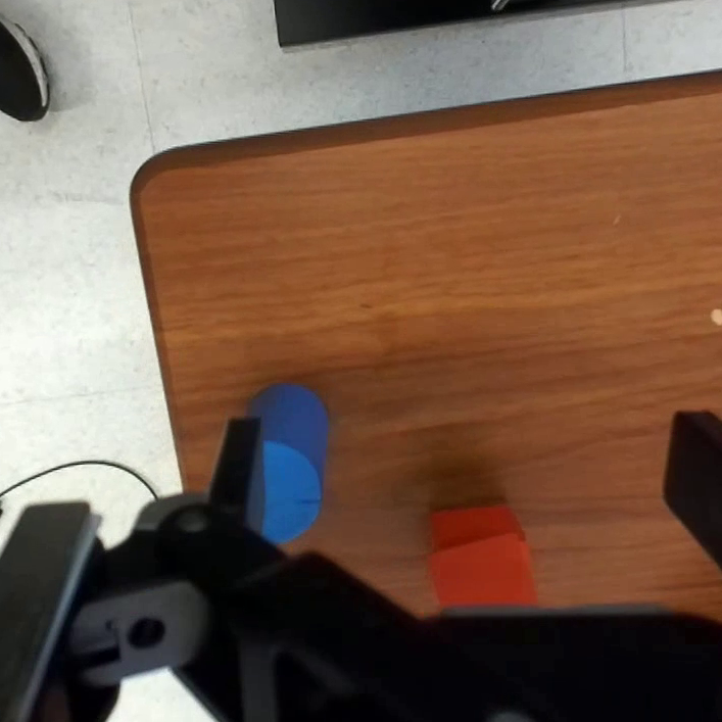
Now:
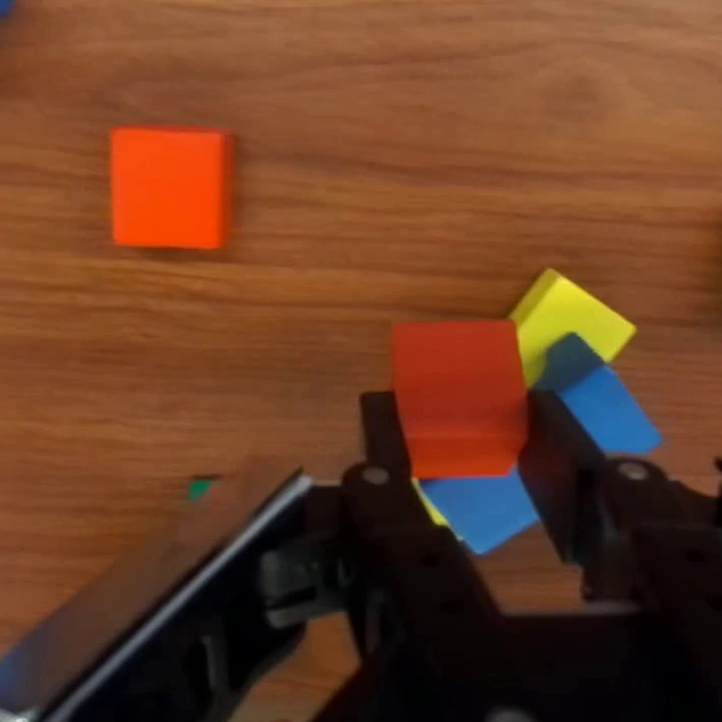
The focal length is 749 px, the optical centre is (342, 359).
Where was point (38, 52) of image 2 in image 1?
[347, 474]
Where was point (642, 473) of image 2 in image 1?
on the gripper
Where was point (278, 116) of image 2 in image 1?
[542, 490]
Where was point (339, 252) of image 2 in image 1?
[604, 581]
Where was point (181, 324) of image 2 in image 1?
hidden
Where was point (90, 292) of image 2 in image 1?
hidden
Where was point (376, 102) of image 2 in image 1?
[622, 467]
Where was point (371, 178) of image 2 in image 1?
[624, 522]
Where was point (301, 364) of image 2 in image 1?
hidden
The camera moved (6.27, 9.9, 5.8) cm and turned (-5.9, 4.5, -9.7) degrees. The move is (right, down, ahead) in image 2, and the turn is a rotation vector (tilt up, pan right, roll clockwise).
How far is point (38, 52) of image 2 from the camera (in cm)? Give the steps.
Match in image 1: (347, 474)
Lens distortion: small
Without the rotation = (347, 474) rotated by (5.9, -4.5, 9.7) degrees = (276, 391)
Shift in y = 391 - 52 = 339 px
Pixels from centre = 391 - 359 = 32 px
Depth = (focal length · move down - pixels from centre · move ahead) / shift = (749 · 9.9 - 32 · 5.8) / 339 = (7415.1 - 185.6) / 339 = 7229.5 / 339 = 21.3 cm
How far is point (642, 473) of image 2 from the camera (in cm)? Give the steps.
Match in image 1: it moves with the camera, so can't triangulate
Depth ≈ 12.8 cm
